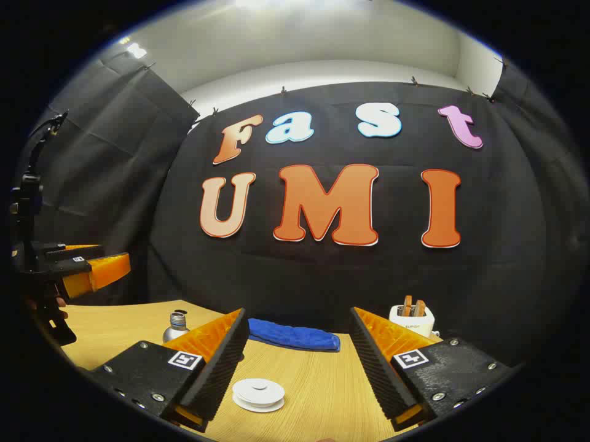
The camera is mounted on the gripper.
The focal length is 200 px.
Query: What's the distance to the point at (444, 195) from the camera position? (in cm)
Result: 50.4 cm
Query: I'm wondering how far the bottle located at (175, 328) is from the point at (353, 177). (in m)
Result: 0.692 m
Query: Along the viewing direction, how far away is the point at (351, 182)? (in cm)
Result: 64.8 cm
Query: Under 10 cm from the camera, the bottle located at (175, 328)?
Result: Nope
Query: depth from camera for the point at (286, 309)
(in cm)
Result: 65.0 cm
